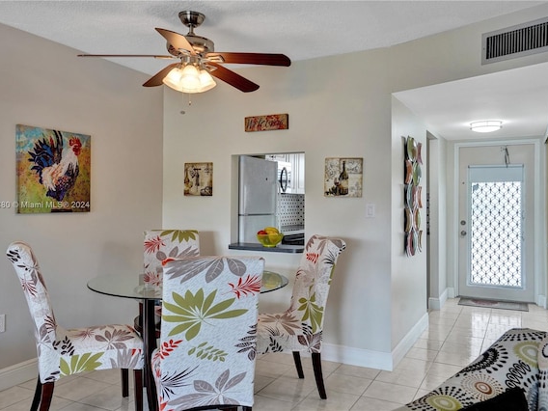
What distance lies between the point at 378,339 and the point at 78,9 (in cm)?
310

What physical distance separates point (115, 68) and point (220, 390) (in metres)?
2.92

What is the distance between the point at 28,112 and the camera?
2.99 m

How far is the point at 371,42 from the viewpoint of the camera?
3.11m

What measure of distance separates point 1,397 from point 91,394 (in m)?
0.55

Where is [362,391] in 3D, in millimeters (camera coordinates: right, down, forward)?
(596, 1253, 2825)

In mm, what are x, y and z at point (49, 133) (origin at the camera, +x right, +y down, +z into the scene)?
(-1667, -534, 3117)

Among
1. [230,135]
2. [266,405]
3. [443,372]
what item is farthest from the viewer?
[230,135]

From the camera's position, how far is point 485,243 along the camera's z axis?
545 cm

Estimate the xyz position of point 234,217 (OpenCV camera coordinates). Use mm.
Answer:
(-365, 113, 3913)

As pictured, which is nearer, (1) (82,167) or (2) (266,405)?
(2) (266,405)

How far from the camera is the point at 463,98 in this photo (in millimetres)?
3276

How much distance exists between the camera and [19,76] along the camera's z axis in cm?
294

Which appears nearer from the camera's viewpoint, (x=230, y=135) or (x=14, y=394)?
(x=14, y=394)

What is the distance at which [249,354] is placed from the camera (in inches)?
75.3

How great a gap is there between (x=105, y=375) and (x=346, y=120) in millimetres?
2661

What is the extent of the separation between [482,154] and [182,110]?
3.88m

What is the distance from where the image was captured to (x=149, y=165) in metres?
4.03

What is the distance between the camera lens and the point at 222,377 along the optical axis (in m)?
1.89

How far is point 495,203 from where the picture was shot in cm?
542

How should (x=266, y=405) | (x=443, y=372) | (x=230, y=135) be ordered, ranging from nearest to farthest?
1. (x=266, y=405)
2. (x=443, y=372)
3. (x=230, y=135)

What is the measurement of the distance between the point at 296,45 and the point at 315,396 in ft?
8.19

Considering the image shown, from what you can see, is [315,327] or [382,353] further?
[382,353]
